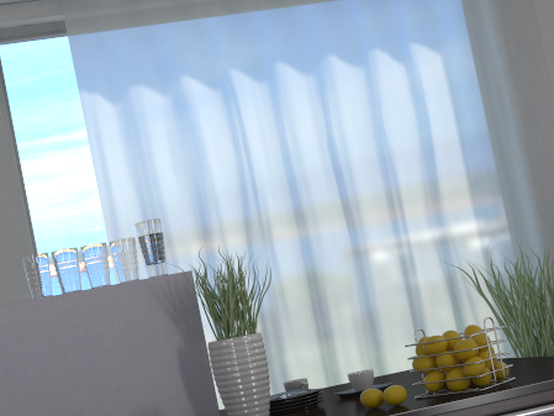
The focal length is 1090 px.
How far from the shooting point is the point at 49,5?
6.06 metres

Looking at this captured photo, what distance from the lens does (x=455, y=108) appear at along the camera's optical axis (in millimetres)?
6567

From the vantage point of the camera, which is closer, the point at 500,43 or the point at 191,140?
the point at 191,140

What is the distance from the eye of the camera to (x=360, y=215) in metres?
6.37

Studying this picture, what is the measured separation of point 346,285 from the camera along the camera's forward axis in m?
6.22

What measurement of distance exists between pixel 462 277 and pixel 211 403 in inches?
148

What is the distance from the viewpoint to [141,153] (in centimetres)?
601

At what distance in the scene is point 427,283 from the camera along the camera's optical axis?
21.0 ft

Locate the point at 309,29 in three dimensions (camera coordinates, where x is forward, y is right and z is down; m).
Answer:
(6.40, 0.18, -1.02)

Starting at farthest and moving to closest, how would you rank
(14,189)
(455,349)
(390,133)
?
(390,133) > (14,189) > (455,349)

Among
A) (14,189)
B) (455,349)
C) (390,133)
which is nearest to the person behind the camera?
(455,349)

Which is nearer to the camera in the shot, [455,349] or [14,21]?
[455,349]

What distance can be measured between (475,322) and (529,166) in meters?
1.02

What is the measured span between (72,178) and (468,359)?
3.71m

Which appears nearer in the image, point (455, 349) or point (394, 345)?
point (455, 349)

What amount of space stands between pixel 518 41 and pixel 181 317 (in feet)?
14.4

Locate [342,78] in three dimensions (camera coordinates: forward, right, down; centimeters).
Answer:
(644, 37, -74)

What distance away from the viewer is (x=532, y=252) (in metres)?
5.96

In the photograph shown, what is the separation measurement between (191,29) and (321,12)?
80 cm

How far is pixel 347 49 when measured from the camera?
21.1 feet

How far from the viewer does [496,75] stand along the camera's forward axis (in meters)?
6.68

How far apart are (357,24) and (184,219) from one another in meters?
1.55

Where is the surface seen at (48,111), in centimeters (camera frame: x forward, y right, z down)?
(610, -128, -54)
